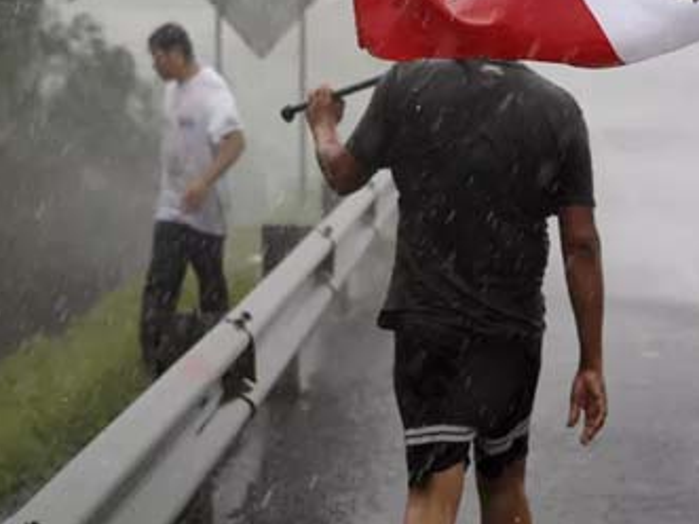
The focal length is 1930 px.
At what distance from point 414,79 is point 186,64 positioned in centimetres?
424

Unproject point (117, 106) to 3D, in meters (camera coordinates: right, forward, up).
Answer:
(-2.93, 24.67, 1.97)

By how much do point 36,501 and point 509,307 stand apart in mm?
1244

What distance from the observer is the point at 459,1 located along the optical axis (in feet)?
14.1

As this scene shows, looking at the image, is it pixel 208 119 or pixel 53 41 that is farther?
pixel 53 41

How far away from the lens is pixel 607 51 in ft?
13.6

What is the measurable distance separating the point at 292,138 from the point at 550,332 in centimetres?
3282

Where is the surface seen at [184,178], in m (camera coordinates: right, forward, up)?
(-0.74, 8.77, 0.38)

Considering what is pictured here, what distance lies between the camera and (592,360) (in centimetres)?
470

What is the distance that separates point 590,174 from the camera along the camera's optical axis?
183 inches

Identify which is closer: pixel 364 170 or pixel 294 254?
pixel 364 170

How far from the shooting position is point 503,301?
4.60m

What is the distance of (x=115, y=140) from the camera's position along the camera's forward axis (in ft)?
81.3

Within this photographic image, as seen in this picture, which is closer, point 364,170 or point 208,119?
point 364,170

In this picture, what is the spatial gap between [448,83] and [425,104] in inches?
2.9

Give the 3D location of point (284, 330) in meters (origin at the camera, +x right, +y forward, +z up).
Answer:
(-0.24, 7.11, -0.25)

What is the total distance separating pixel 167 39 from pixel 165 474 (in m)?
3.96

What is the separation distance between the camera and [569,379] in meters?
9.49

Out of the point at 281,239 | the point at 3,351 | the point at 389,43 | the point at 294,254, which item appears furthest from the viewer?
the point at 3,351

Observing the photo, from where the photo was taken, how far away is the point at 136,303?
41.1 ft

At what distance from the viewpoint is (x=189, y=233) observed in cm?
881

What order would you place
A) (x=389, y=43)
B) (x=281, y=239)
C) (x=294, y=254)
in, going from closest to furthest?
(x=389, y=43) → (x=294, y=254) → (x=281, y=239)

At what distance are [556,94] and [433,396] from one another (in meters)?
0.78
